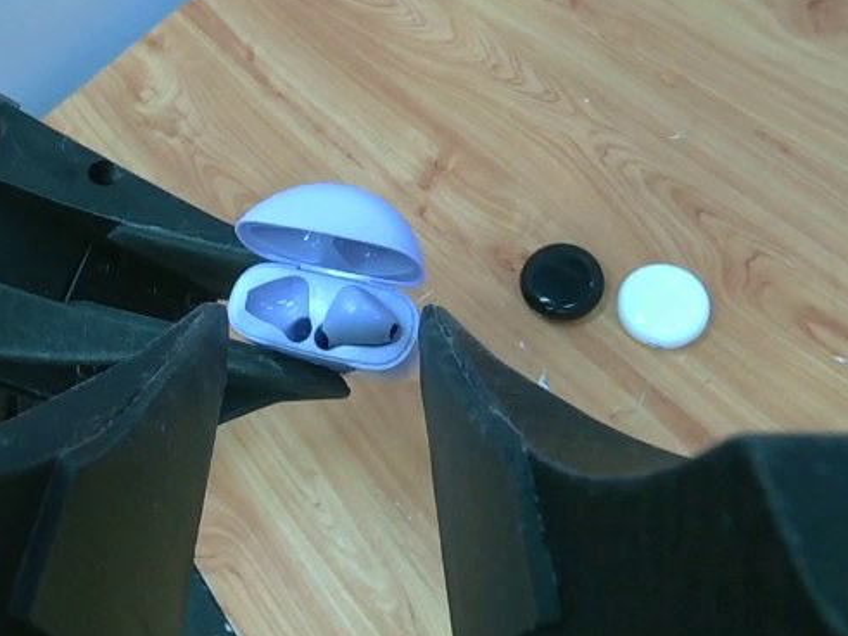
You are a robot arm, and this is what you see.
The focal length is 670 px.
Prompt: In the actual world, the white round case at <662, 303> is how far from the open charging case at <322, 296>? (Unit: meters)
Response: Around 0.287 m, point to point.

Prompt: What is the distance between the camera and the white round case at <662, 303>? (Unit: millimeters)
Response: Close to 379 mm.

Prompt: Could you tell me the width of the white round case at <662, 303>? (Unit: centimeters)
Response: Just about 4.9 cm.

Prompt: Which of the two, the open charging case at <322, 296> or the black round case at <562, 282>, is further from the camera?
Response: The black round case is the farther one.

